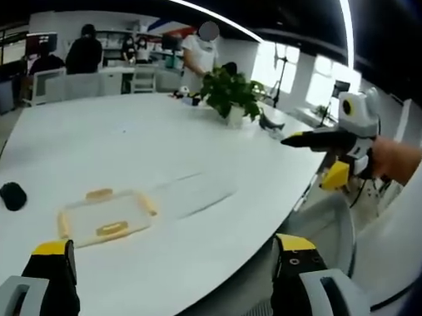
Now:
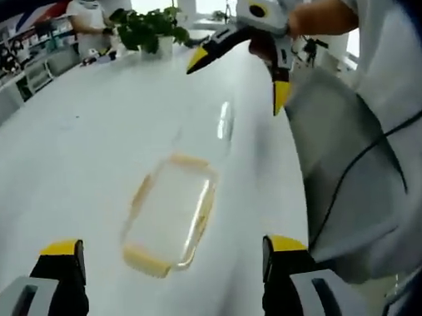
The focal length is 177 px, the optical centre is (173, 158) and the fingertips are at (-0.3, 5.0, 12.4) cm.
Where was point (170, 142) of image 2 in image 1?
[155, 185]
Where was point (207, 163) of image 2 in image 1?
[155, 214]
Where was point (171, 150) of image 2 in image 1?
[147, 190]
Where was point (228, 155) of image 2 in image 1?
[183, 218]
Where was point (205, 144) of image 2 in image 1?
[175, 202]
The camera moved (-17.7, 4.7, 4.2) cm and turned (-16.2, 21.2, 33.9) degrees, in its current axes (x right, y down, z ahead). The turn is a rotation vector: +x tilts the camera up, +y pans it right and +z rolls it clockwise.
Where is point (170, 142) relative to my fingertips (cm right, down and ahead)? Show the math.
Match in image 1: (155, 185)
Lens distortion: small
Corrected for the turn = (155, 185) rotated by (16.2, -21.2, -33.9) degrees = (93, 163)
Disparity in x = 93 − 170 = -77 px
Pixels from centre = 93 − 173 = -80 px
Depth = (focal length × move right − pixels from centre × move ahead) / disparity = (177 × (-17.7) − (-80) × 4.2) / (-77) = (-3132.9 − (-336)) / (-77) = -2796.9 / (-77) = 36.3 cm
Right of the camera = (x − centre x) × depth / focal length = (170 − 173) × 36.3 / 177 = -0.6 cm
Down from the camera = (y − centre y) × depth / focal length = (142 − 158) × 36.3 / 177 = -3.3 cm
From the fingertips = (right, down, depth) − fingertips = (-0.6, -3.3, 36.3) − (-0.3, 5.0, 12.4) = (-0.3, -8.3, 23.9) cm
Between the fingers? no
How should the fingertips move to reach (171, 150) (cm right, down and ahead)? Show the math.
Match in image 1: (147, 190)
Lens distortion: small
Corrected for the turn = (147, 190) rotated by (16.2, -21.2, -33.9) degrees = (89, 173)
Disparity in x = 89 − 171 = -82 px
Pixels from centre = 89 − 173 = -84 px
Depth = (focal length × move right − pixels from centre × move ahead) / disparity = (177 × (-17.7) − (-84) × 4.2) / (-82) = (-3132.9 − (-352.8)) / (-82) = -2780.1 / (-82) = 33.9 cm
Right of the camera = (x − centre x) × depth / focal length = (171 − 173) × 33.9 / 177 = -0.4 cm
Down from the camera = (y − centre y) × depth / focal length = (150 − 158) × 33.9 / 177 = -1.5 cm
From the fingertips = (right, down, depth) − fingertips = (-0.4, -1.5, 33.9) − (-0.3, 5.0, 12.4) = (-0.1, -6.5, 21.5) cm
Between the fingers? no
